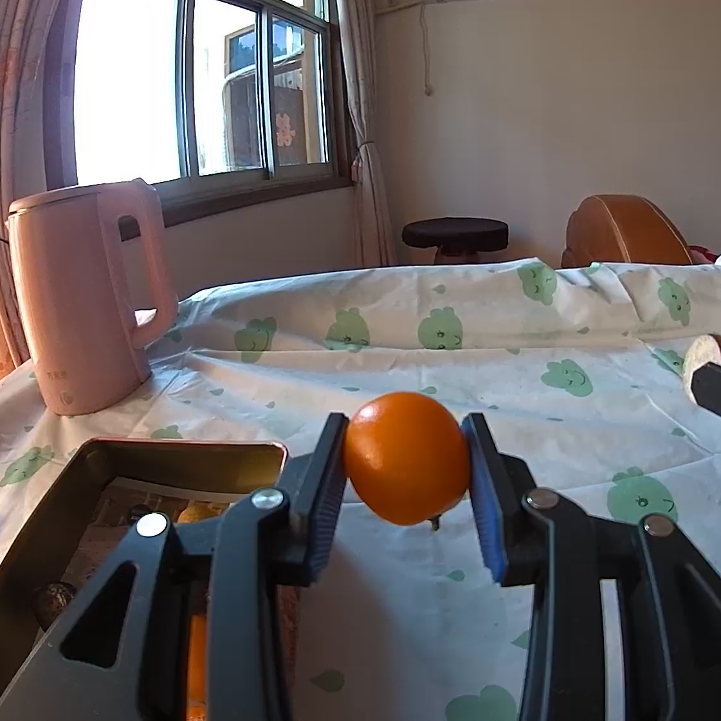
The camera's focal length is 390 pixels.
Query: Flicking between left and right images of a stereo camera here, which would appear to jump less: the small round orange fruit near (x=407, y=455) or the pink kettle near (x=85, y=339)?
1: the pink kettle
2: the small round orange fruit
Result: 1
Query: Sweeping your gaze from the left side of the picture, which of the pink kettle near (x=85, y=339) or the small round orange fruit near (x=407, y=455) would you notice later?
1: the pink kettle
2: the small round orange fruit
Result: 2
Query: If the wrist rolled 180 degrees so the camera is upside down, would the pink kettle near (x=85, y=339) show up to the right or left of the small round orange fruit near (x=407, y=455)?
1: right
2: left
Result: 1
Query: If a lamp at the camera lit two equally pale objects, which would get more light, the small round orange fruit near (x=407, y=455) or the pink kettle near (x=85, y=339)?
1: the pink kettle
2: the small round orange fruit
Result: 2
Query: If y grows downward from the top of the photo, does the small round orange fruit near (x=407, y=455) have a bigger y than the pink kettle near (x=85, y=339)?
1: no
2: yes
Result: 2
